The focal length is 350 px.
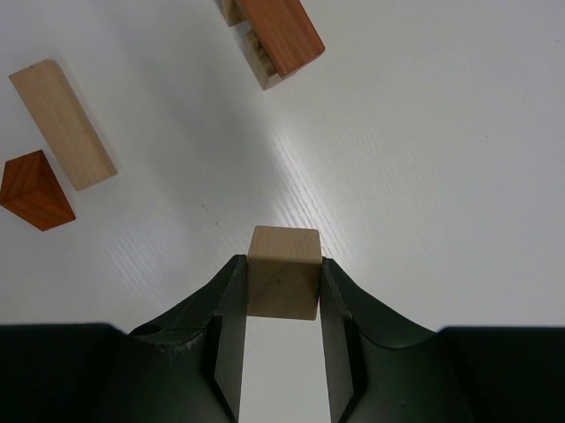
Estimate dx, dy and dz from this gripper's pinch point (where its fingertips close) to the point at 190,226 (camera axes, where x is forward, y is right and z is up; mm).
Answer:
(138, -79, 12)

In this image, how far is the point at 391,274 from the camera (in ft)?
1.034

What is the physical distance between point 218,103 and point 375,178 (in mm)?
142

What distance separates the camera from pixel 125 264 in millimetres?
287

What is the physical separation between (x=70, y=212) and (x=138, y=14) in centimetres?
15.9

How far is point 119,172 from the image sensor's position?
0.891 ft

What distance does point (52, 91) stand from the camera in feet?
0.796

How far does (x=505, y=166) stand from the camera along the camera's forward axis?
1.006 ft

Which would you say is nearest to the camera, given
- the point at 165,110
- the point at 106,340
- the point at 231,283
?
the point at 106,340

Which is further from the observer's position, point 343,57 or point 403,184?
point 403,184

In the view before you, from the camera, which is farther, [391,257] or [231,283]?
[391,257]

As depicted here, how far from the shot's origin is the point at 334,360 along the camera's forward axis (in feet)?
0.330

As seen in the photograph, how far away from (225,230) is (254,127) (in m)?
0.088

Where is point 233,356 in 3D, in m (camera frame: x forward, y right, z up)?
(0.102, -0.016, -0.042)

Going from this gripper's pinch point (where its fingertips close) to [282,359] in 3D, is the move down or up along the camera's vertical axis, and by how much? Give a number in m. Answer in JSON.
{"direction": "down", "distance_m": 0.111}

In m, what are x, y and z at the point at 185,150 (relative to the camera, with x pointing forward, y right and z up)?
(0.274, -0.081, 0.052)

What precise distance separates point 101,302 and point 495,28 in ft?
1.311

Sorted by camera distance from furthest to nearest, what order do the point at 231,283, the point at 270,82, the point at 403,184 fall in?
the point at 403,184
the point at 270,82
the point at 231,283

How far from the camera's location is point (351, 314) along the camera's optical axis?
8.5 centimetres

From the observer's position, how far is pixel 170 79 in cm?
26.2

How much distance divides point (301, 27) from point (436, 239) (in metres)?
0.214

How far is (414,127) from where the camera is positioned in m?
0.290

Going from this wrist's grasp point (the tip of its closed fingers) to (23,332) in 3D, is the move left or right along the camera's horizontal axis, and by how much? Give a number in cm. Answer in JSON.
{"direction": "left", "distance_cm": 2.3}

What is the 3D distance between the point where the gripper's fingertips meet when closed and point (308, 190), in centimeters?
15.0

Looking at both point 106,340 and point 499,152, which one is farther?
point 499,152

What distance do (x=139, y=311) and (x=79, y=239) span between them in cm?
7.8

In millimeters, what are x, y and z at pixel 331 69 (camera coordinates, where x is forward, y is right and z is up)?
(274, 34, 116)
